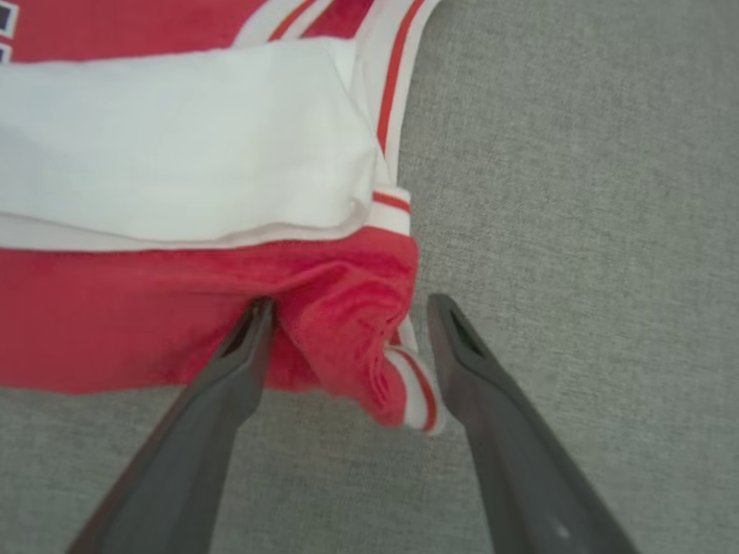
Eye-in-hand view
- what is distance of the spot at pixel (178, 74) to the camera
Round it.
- 0.10 m
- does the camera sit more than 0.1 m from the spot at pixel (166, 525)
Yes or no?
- No
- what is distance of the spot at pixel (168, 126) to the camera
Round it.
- 0.09 m
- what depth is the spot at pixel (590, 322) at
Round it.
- 0.13 m
